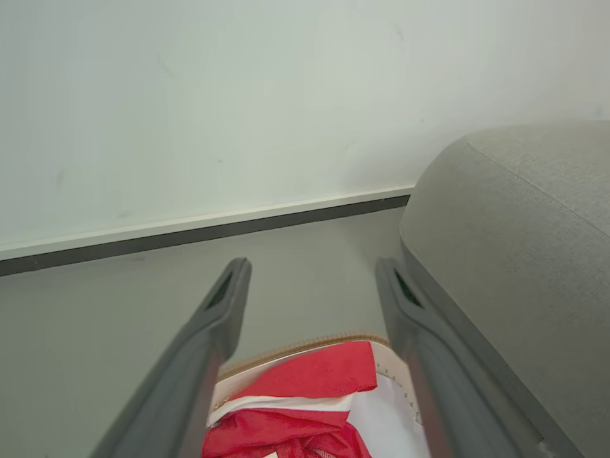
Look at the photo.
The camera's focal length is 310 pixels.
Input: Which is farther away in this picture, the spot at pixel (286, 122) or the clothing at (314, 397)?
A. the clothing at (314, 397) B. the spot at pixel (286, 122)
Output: B.
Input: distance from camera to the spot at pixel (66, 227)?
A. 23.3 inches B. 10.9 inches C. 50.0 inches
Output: A.
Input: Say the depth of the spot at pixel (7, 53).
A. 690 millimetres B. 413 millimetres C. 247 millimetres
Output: B.
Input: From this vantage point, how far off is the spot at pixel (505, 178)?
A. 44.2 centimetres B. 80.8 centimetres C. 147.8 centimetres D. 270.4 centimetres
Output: A.
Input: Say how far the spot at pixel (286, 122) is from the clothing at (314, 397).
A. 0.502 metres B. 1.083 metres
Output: A.
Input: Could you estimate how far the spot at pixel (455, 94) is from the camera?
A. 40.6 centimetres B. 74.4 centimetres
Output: B.
